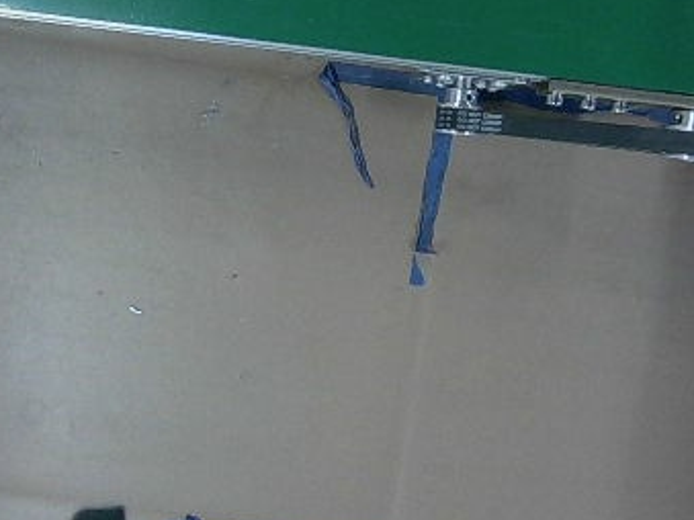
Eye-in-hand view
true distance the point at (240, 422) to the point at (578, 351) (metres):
0.18
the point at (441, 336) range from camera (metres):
0.49
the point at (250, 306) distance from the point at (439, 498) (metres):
0.14
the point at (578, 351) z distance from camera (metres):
0.49
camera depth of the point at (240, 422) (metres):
0.49
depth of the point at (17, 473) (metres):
0.50
